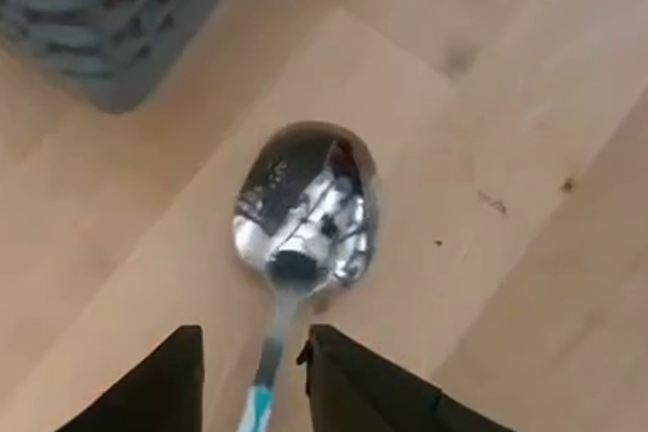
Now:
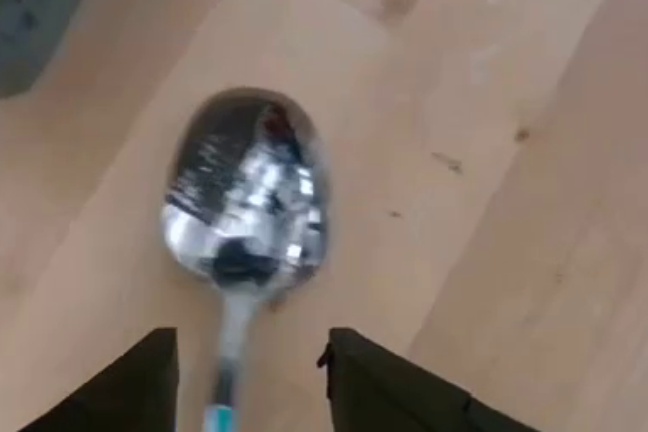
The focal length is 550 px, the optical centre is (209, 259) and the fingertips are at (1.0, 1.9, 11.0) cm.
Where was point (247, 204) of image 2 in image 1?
[307, 220]
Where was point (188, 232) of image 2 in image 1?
[253, 239]
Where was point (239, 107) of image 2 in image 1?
[309, 139]
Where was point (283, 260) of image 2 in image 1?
[332, 271]
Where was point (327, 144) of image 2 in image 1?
[383, 178]
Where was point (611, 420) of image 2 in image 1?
out of view
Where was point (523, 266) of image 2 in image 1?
[560, 304]
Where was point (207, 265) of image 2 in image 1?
[265, 267]
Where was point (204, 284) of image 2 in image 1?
[262, 283]
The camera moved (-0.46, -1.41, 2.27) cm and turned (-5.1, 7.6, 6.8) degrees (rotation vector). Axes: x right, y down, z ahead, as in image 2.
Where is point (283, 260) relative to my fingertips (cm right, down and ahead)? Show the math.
Same point in image 1: (332, 271)
Lens distortion: small
With the camera's turn undone = (332, 271) rotated by (5.1, -7.6, -6.8) degrees = (255, 212)
Shift in y = 212 − 260 = -48 px
Pixels from centre = 212 − 259 = -47 px
Depth = (focal length × move down − pixels from centre × move ahead) / shift = (550 × (-1.41) − (-47) × 2.27) / (-48) = (-775.5 − (-106.69)) / (-48) = -668.81 / (-48) = 13.9 cm
Right of the camera = (x − centre x) × depth / focal length = (283 − 209) × 13.9 / 550 = 1.9 cm
Down from the camera = (y − centre y) × depth / focal length = (260 − 259) × 13.9 / 550 = 0.0 cm
From the fingertips = (right, down, depth) − fingertips = (1.9, 0.0, 13.9) − (1.0, 1.9, 11.0) = (0.9, -1.9, 2.9) cm
Between the fingers? no
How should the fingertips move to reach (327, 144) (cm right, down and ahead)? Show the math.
Same point in image 1: (383, 178)
Lens distortion: small
With the camera's turn undone = (383, 178) rotated by (5.1, -7.6, -6.8) degrees = (295, 115)
Shift in x = 295 − 327 = -32 px
Pixels from centre = 295 − 209 = 86 px
Depth = (focal length × move right − pixels from centre × move ahead) / shift = (550 × (-0.46) − 86 × 2.27) / (-32) = (-253 − 195.22) / (-32) = -448.22 / (-32) = 14.0 cm
Right of the camera = (x − centre x) × depth / focal length = (327 − 209) × 14.0 / 550 = 3.0 cm
Down from the camera = (y − centre y) × depth / focal length = (144 − 259) × 14.0 / 550 = -2.9 cm
From the fingertips = (right, down, depth) − fingertips = (3.0, -2.9, 14.0) − (1.0, 1.9, 11.0) = (2.0, -4.8, 3.0) cm
Between the fingers? no
